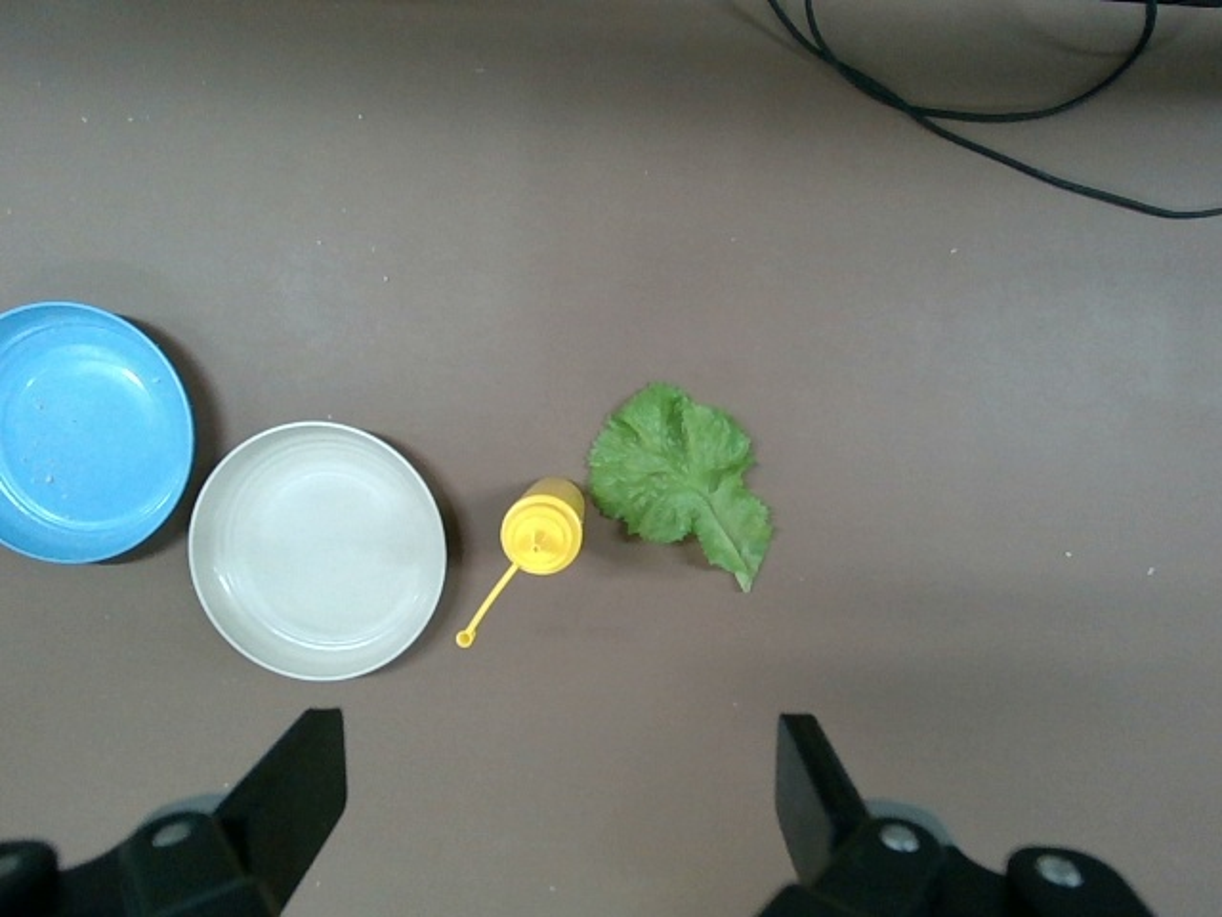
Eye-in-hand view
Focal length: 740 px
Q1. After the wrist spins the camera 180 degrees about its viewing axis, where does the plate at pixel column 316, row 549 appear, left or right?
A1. right

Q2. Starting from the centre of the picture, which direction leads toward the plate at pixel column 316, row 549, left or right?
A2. left

